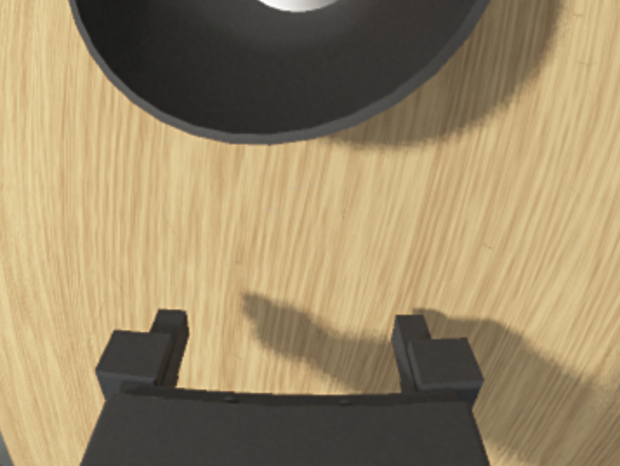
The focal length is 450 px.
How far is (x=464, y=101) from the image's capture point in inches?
5.93

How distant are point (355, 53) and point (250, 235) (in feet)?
0.295

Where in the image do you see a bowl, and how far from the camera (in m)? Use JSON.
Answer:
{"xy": [271, 6], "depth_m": 0.153}

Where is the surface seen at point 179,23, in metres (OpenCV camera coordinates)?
(-0.047, -0.076, 0.149)

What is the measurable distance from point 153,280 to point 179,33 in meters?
0.124

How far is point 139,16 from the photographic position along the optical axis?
141 mm

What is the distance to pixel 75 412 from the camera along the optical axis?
0.964ft

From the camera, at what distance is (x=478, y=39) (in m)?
0.141

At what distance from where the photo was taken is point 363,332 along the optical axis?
19.5 centimetres

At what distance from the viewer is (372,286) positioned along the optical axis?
186mm

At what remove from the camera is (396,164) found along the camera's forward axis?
0.166 meters

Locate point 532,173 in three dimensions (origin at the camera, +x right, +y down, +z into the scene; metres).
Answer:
(0.081, -0.021, 0.152)

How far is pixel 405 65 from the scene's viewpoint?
11.7 cm
